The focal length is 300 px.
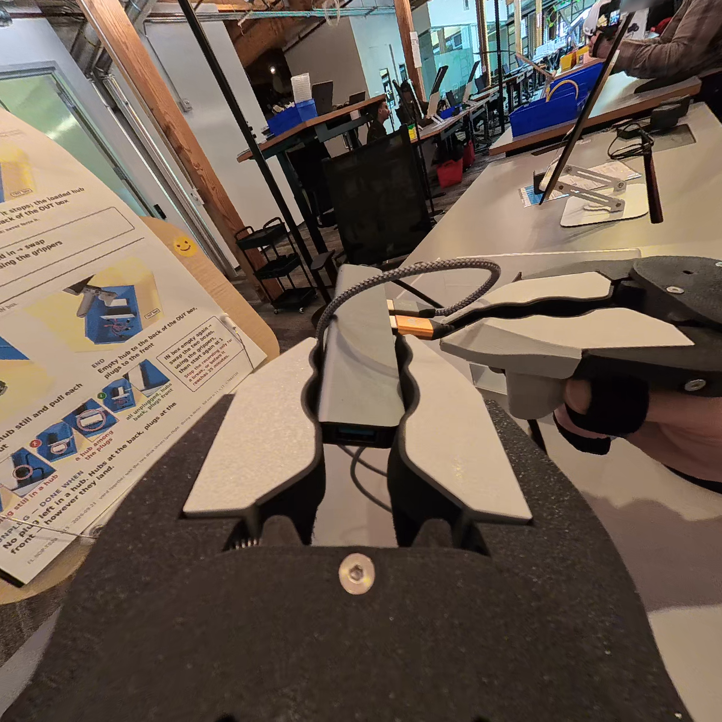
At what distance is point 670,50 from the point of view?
1.267 meters

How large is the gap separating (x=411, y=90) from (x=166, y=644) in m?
4.065

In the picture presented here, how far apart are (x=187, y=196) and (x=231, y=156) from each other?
1.191 meters

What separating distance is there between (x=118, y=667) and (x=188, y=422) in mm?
330

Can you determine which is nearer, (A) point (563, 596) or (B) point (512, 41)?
(A) point (563, 596)

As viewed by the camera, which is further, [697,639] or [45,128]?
[45,128]

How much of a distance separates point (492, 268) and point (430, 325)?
36 millimetres

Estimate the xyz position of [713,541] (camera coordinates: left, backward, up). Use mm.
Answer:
(-270, -232, -138)

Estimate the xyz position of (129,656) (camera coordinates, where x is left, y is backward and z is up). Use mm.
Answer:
(31, -41, -40)

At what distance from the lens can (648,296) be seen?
14.7 cm

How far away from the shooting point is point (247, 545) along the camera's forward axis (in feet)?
0.214

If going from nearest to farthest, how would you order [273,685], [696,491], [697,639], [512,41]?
1. [273,685]
2. [697,639]
3. [696,491]
4. [512,41]

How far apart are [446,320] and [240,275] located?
5.048 metres

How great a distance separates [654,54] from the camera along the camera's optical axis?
1.312m

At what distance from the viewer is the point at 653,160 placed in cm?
89.7

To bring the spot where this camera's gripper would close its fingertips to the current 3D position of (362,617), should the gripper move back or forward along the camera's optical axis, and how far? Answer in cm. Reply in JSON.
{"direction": "back", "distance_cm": 9.9}

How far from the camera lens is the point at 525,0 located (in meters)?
4.761

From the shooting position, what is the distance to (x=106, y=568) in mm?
53

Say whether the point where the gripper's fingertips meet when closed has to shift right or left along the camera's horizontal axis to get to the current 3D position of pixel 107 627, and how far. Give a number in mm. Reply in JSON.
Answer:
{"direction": "left", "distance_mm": 38}

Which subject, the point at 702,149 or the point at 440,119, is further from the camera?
the point at 440,119

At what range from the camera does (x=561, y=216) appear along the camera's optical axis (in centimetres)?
82.2

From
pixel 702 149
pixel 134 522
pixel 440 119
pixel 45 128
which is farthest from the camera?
pixel 440 119

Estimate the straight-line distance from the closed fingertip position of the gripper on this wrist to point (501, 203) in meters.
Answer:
1.187

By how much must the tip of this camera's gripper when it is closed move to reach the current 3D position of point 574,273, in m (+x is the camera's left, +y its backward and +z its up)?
(-0.117, -0.021, 0.039)

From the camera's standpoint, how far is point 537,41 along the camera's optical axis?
472.1 centimetres

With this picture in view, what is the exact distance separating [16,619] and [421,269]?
2.166 metres

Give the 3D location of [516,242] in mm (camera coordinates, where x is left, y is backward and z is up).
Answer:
(-409, -797, 311)
